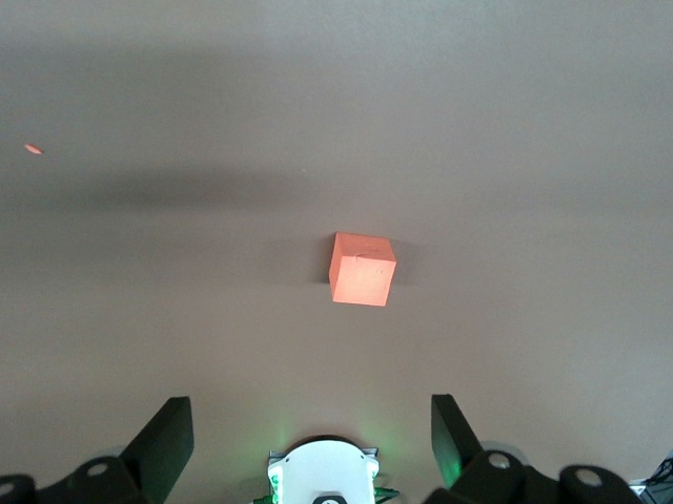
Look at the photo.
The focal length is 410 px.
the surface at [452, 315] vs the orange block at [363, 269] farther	the surface at [452, 315]
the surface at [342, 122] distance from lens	423mm
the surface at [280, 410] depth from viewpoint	629mm
